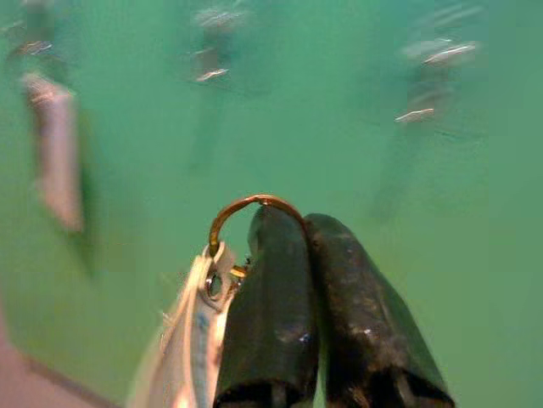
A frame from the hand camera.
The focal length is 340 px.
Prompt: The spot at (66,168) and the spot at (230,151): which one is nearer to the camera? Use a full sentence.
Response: Of the spot at (66,168) and the spot at (230,151), nearest the camera position is the spot at (230,151).

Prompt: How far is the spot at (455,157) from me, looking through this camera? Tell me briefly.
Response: The depth of the spot at (455,157) is 15.1cm.

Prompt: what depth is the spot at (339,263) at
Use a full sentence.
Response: The distance between the lens and the spot at (339,263) is 6.8cm.

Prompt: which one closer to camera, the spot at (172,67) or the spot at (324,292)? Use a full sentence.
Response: Of the spot at (172,67) and the spot at (324,292), the shallower in depth is the spot at (324,292).

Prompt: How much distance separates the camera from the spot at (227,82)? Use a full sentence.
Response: The z-distance from the camera to the spot at (227,82) is 17.0cm.

